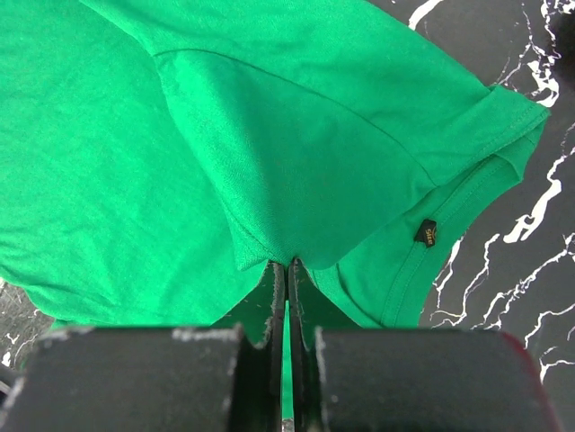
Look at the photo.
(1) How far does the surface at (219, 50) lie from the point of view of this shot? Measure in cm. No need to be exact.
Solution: 23 centimetres.
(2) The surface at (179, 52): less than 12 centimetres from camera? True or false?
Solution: False.
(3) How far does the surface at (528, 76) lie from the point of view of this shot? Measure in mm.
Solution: The camera is 228 millimetres from the surface at (528, 76).
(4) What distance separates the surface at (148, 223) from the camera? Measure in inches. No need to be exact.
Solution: Its depth is about 11 inches.
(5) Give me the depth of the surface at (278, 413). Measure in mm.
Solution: Somewhere near 68 millimetres.
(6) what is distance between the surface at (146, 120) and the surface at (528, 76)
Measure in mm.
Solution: Roughly 266 millimetres.
